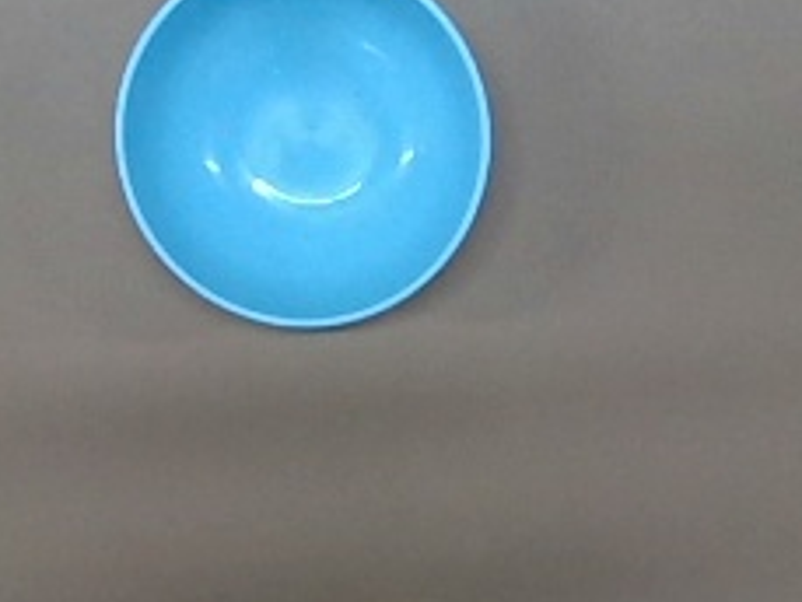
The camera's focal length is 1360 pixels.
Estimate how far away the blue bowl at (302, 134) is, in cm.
49.9
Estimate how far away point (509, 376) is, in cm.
56.5
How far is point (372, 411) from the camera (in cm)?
56.9
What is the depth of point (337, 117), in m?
0.526
